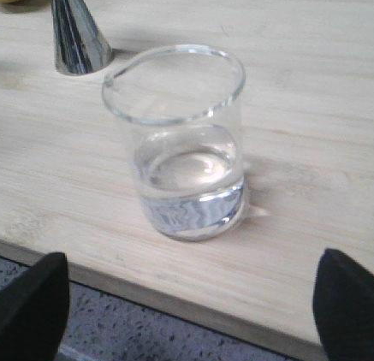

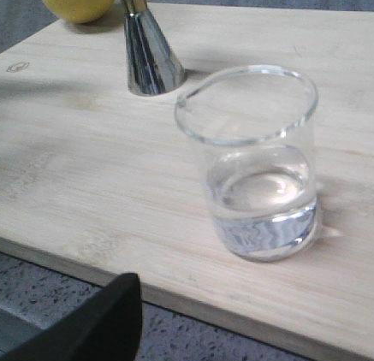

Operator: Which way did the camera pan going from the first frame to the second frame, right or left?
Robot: left
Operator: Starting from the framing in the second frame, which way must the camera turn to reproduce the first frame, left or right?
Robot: right
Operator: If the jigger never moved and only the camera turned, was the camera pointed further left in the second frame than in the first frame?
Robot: yes
